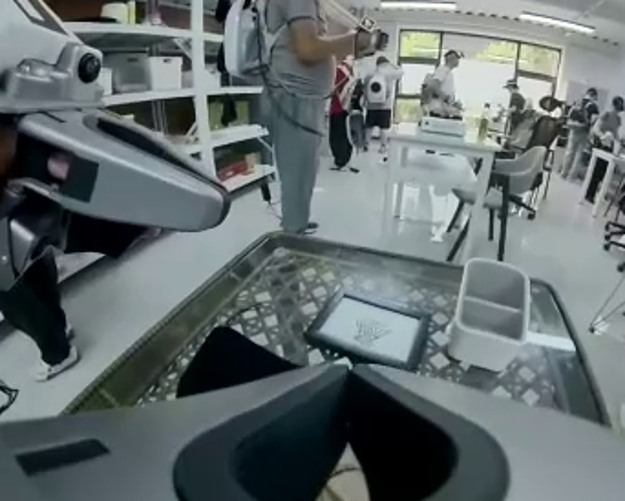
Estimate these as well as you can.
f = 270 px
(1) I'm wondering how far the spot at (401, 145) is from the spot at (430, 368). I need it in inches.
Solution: Around 48.4 inches.
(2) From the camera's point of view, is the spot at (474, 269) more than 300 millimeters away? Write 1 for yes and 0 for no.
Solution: 1
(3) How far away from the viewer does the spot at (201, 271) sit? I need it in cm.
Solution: Around 167.2 centimeters.
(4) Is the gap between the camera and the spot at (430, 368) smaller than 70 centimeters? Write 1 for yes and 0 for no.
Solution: 1
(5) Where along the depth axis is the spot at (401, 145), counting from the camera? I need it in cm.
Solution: Around 129.6 centimeters.
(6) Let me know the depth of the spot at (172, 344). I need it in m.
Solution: Around 0.382 meters.
